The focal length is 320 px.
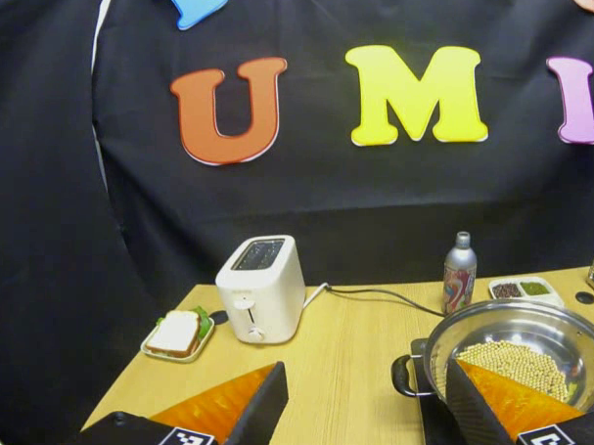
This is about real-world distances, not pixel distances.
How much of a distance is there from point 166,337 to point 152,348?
44mm

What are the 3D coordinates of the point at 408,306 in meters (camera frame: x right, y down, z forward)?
(0.234, 0.207, 0.619)

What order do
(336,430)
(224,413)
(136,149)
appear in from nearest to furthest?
(224,413), (336,430), (136,149)

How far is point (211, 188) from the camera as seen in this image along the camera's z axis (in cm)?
85.5

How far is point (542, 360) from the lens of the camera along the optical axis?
286mm

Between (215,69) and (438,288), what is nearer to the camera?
(438,288)

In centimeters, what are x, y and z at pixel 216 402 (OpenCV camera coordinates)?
(-3.6, 7.7, 10.1)

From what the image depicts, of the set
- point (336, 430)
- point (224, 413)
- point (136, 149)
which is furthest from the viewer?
point (136, 149)

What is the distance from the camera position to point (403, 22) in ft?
2.02

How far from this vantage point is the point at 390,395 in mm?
401

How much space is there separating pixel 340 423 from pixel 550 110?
0.93 m

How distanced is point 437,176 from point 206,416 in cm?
77.0

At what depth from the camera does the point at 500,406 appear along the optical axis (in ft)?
0.25

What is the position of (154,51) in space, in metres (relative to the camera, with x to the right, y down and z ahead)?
(-0.482, -0.588, 0.763)

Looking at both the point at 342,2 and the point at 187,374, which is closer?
the point at 187,374

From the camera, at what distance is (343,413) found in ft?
1.27

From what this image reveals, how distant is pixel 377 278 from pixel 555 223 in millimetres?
553

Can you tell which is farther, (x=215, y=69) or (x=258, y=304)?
(x=215, y=69)

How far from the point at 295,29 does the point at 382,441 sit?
38.94 inches

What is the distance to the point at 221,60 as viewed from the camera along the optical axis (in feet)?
2.44

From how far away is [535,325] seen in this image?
0.33 meters

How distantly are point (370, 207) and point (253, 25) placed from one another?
0.66 m

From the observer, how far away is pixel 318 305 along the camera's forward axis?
689 mm
